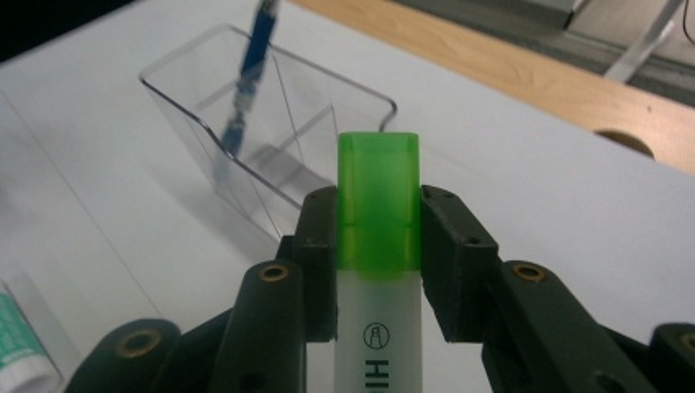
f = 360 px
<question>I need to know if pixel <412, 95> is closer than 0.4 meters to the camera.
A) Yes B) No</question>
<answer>A)</answer>
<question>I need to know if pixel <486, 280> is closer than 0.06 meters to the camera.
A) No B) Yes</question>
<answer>A)</answer>
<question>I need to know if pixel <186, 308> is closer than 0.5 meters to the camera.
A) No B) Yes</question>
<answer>B)</answer>
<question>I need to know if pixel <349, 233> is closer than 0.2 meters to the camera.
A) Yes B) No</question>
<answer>A)</answer>
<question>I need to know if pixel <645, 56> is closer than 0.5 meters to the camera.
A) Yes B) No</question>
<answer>B)</answer>
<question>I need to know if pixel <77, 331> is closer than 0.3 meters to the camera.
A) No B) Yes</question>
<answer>B)</answer>
